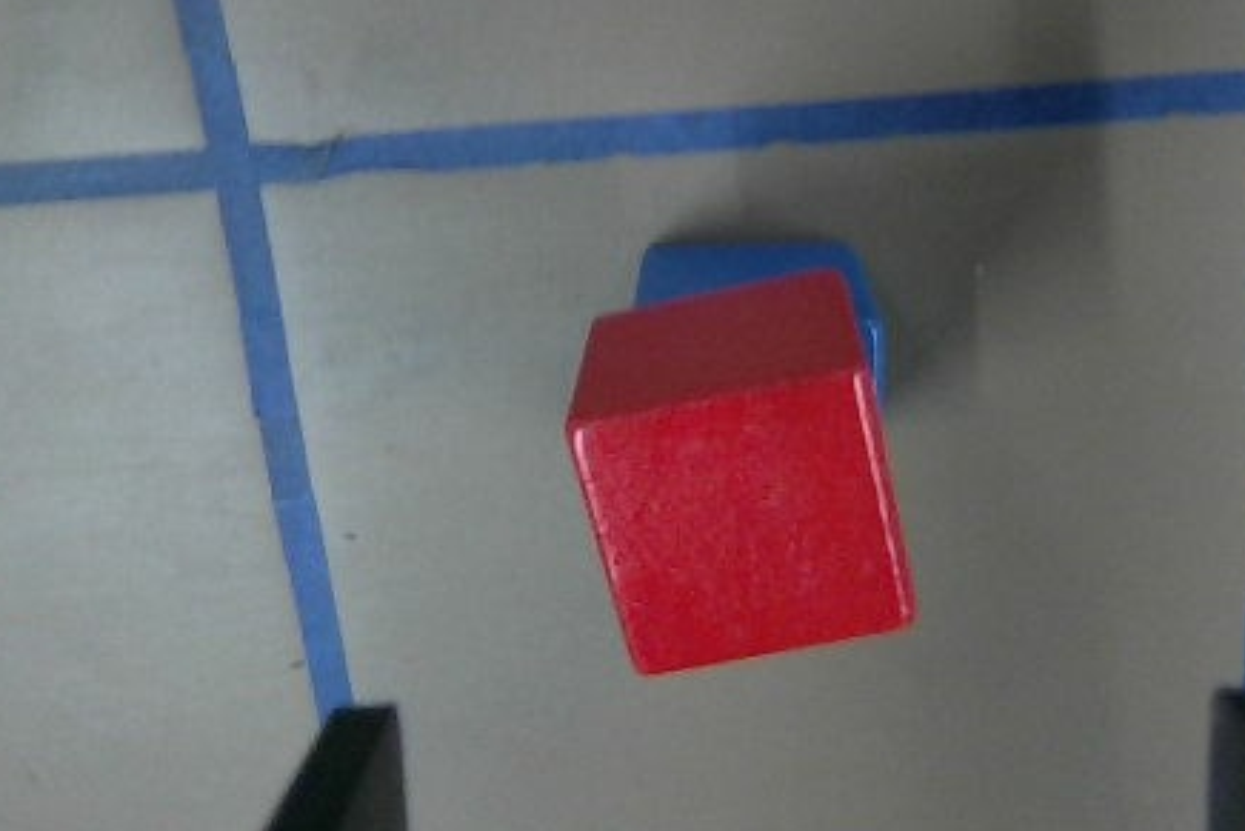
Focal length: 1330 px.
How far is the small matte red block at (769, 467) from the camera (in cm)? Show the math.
Actual size ~ 4.8 cm
Opposite edges: (591, 504), (884, 444)
Apparent size = sqrt((884 - 591)**2 + (504 - 444)**2) = 299 px
Depth = focal length * actual size / apparent size = 1330 * 4.8 / 299 = 21.4 cm
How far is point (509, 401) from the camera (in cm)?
31.4
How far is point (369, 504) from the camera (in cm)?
32.3
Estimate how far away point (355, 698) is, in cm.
34.1
